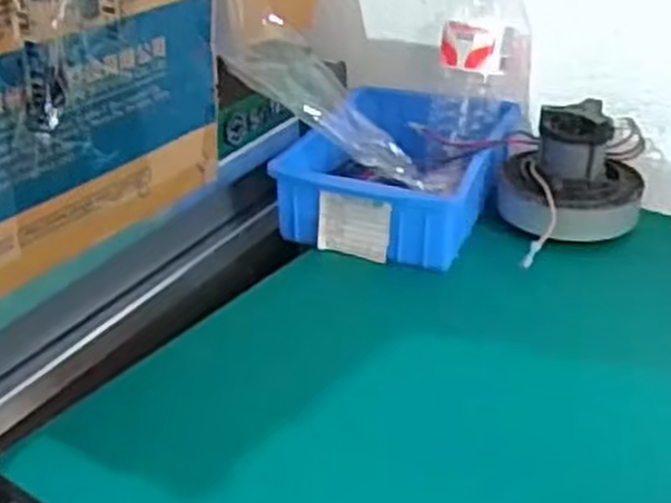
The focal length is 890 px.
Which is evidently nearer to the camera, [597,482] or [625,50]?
[597,482]

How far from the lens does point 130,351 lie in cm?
72.2

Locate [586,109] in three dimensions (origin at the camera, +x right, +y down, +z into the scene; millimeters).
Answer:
(222, -126, 802)

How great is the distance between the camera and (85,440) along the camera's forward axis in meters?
0.570

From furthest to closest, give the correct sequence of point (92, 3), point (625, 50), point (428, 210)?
point (625, 50) > point (428, 210) > point (92, 3)

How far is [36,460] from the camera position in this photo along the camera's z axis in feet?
1.791

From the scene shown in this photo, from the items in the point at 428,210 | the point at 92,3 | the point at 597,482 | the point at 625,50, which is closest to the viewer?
the point at 92,3

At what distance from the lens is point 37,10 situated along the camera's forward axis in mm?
443

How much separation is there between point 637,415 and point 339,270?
0.859 ft

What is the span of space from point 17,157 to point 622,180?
561 millimetres

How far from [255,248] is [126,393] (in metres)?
0.266

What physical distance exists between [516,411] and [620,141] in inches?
11.88

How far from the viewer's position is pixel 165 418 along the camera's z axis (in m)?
0.596

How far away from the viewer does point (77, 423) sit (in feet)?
1.925

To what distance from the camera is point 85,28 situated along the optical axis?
0.472 m

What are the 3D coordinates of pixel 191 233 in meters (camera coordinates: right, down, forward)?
(-0.130, -0.017, 0.797)

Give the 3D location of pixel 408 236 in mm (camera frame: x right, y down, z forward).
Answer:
(63, -13, 768)

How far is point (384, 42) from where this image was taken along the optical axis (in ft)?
3.261

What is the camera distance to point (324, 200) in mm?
784

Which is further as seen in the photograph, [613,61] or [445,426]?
[613,61]

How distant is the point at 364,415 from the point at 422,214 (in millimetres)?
203

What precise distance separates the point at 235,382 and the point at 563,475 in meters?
0.235
